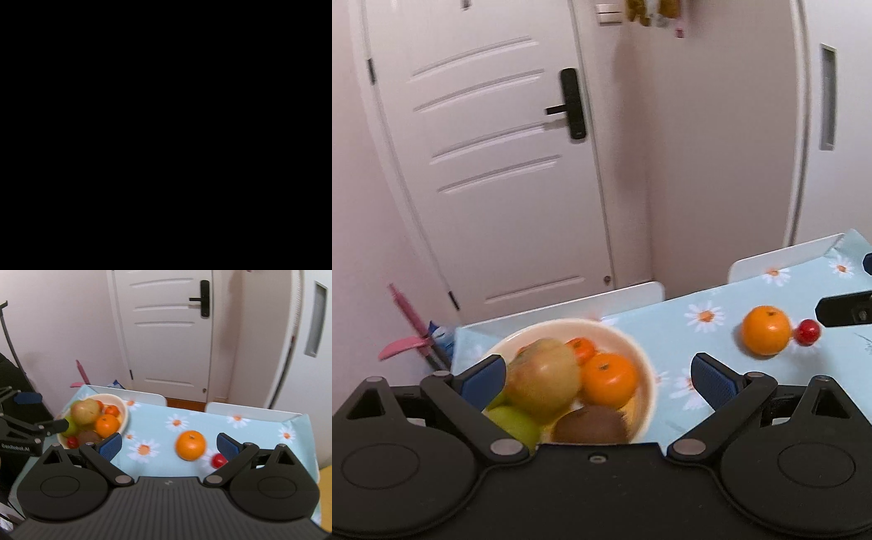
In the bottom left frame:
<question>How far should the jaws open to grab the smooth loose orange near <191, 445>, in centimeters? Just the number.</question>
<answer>6.0</answer>
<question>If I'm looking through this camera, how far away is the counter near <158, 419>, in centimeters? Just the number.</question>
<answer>37.5</answer>
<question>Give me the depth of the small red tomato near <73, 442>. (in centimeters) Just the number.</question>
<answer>29.1</answer>
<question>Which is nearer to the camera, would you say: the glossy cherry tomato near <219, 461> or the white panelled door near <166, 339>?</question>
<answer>glossy cherry tomato</answer>
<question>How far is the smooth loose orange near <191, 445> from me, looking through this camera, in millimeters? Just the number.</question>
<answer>267</answer>
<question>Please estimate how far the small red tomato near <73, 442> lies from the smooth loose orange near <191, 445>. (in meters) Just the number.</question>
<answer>0.258</answer>
